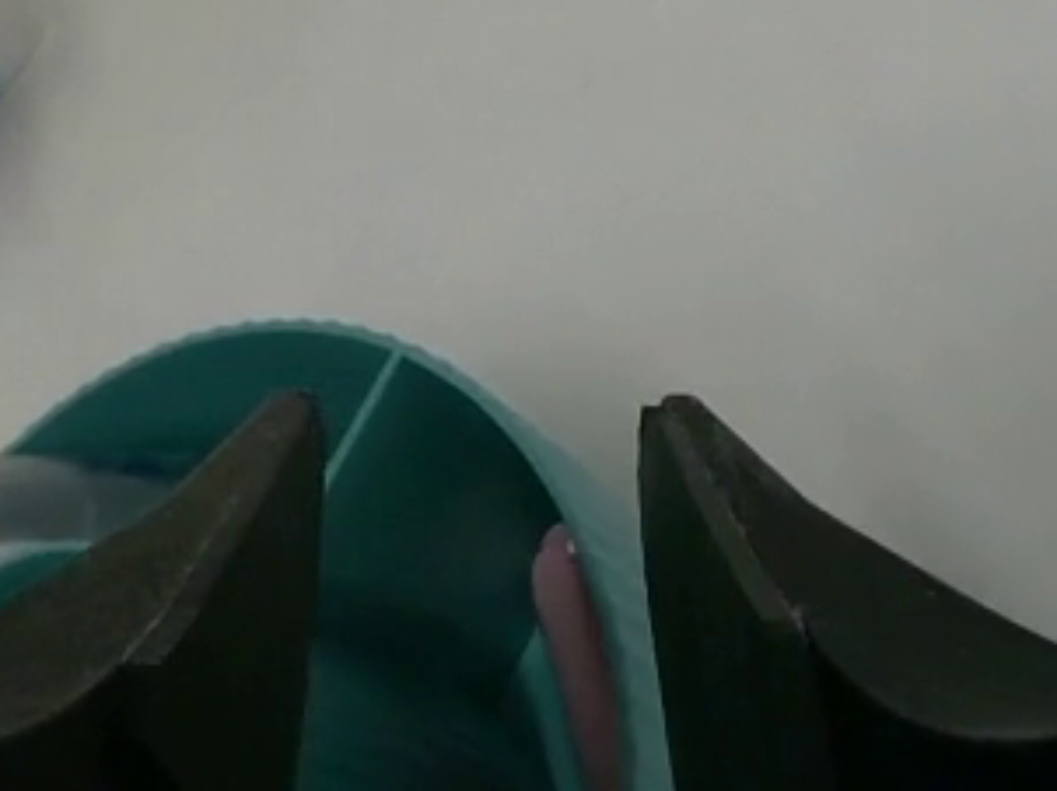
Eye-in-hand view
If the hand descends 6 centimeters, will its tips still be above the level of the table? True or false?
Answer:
true
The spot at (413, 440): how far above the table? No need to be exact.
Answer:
9 centimeters
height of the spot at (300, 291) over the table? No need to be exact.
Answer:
0 centimeters
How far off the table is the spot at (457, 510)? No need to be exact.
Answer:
7 centimeters
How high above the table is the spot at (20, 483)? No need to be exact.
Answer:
10 centimeters
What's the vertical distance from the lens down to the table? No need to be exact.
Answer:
24 centimeters
